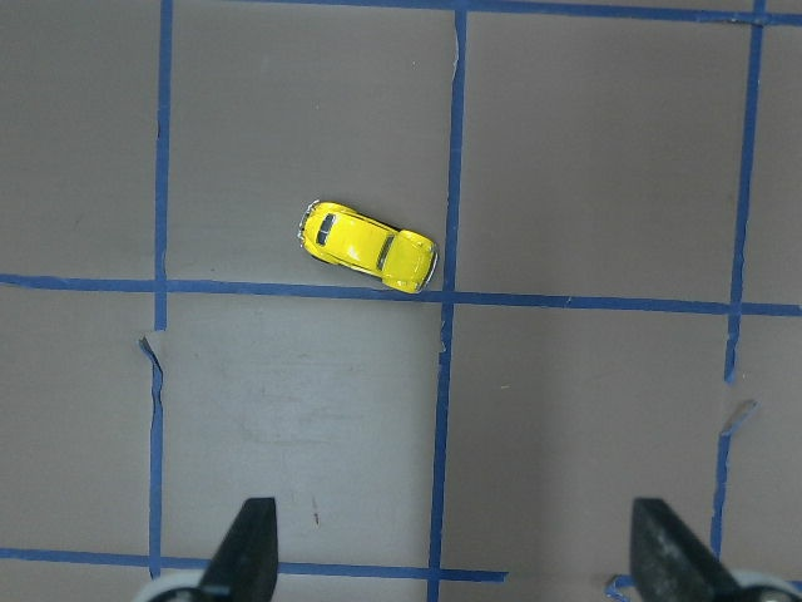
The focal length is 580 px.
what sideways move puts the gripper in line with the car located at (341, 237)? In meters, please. Should be 0.061 meters to the left.
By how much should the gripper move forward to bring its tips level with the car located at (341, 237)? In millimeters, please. I'd say 297 millimeters.
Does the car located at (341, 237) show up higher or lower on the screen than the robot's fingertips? In the 2D image, the car located at (341, 237) appears higher than the robot's fingertips.
